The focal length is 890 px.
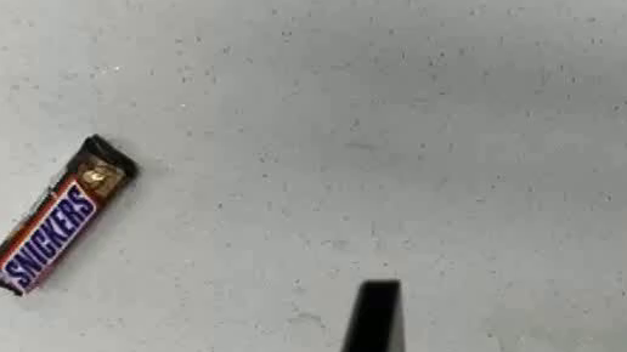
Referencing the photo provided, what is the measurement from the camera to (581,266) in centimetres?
61.1

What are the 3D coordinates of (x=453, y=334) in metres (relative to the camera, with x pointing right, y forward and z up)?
(0.101, 0.629, -0.114)

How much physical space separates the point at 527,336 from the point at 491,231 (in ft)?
0.312

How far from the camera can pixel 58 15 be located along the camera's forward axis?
529 mm

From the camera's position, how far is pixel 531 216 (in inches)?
23.39

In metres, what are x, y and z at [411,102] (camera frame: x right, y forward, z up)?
(0.062, 0.558, 0.046)

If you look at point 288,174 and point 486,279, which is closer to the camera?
point 288,174

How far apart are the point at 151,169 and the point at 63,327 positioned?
12.6cm

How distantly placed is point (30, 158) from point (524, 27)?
0.305 metres

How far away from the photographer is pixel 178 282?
60.1 cm

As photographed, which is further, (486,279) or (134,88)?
(486,279)

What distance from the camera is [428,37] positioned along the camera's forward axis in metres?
0.541

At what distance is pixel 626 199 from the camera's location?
0.592m

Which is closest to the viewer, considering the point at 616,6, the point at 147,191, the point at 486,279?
the point at 616,6

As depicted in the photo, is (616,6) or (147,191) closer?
(616,6)

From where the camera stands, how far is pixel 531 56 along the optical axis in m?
0.548

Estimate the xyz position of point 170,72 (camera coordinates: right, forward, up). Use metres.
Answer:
(-0.080, 0.544, 0.060)

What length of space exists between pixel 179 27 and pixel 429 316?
257mm

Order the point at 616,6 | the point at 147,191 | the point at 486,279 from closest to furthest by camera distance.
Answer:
the point at 616,6 → the point at 147,191 → the point at 486,279

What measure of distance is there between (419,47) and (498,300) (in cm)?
19.5

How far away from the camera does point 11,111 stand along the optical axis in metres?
0.550

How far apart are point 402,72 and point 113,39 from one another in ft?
0.547

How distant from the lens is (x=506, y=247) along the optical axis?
0.602 metres
